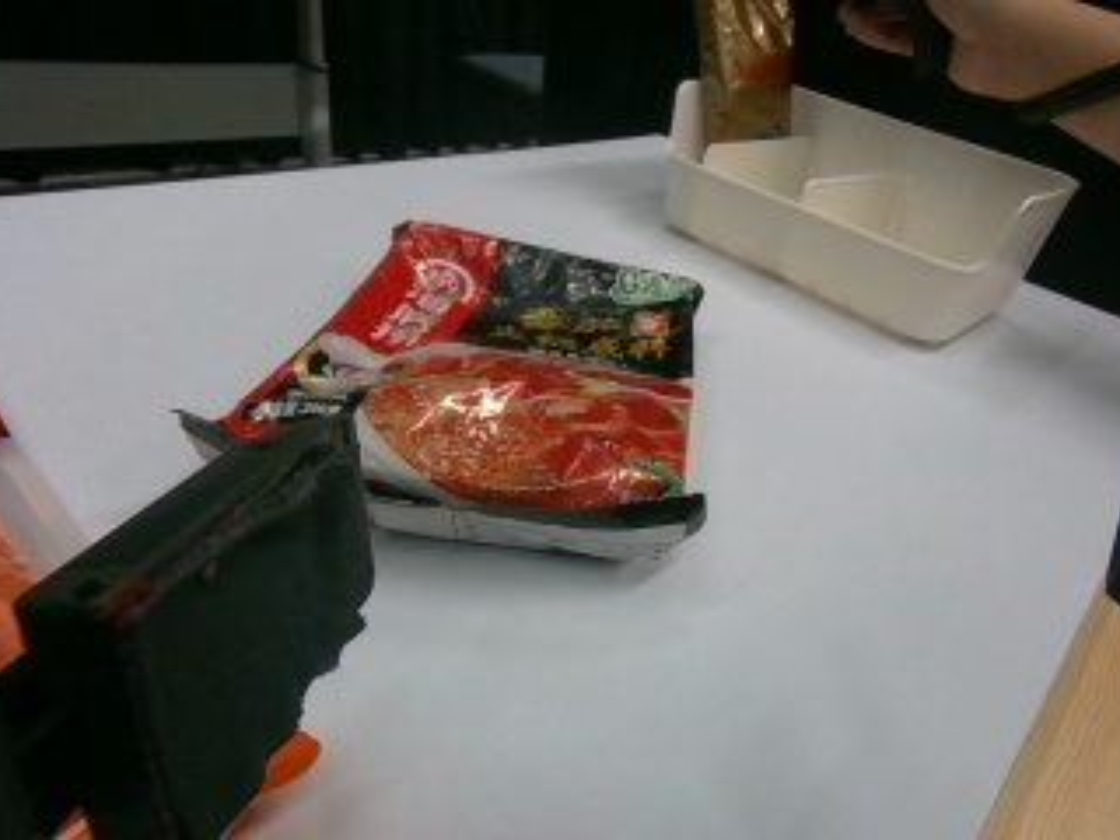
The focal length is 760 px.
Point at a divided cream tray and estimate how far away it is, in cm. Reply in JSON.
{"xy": [887, 215], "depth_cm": 52.6}
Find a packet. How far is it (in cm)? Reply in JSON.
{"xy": [736, 40], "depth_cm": 48.7}
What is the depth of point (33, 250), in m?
0.34
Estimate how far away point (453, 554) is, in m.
0.23
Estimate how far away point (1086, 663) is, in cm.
24.8
